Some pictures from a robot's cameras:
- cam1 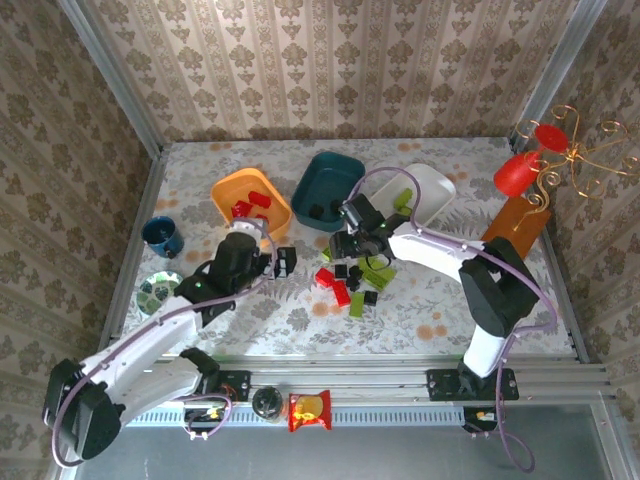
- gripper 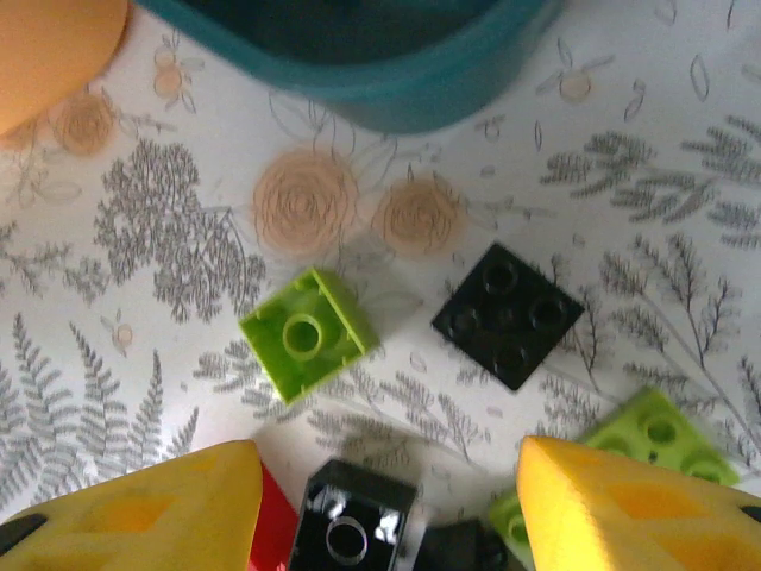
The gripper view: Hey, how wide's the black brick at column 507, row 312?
3.1 cm

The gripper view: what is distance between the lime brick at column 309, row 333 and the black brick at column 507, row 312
6.1 cm

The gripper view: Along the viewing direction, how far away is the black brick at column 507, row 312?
12.8 cm

